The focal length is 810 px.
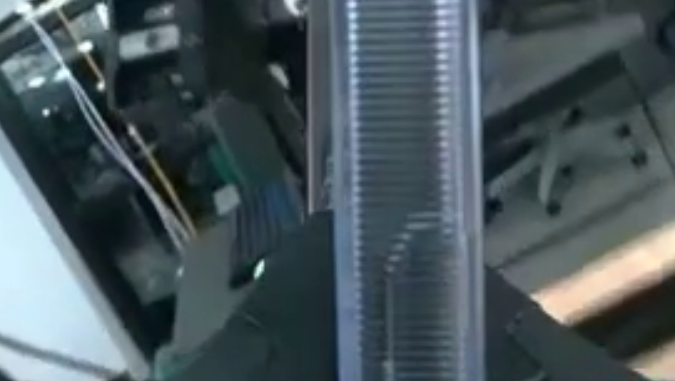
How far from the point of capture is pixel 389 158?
0.067 meters

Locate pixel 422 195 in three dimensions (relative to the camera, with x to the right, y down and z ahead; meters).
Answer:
(0.007, 0.000, 0.066)

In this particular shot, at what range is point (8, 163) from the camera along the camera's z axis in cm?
367.6

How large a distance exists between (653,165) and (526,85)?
89.23 inches

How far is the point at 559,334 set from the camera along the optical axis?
72 mm

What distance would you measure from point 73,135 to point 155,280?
32.10 inches

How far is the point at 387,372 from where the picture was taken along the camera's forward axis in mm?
67

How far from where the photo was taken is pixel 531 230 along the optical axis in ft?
10.565

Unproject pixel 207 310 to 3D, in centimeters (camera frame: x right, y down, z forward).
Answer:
(-19.5, 17.5, 121.1)

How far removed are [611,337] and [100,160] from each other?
3400 millimetres

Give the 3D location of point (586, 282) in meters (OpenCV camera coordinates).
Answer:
(0.252, 0.091, 0.858)

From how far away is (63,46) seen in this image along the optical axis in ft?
12.195

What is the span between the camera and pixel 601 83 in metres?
1.113

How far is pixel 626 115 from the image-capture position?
12.315 ft

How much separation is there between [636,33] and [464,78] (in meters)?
1.146

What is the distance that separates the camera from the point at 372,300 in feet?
0.216
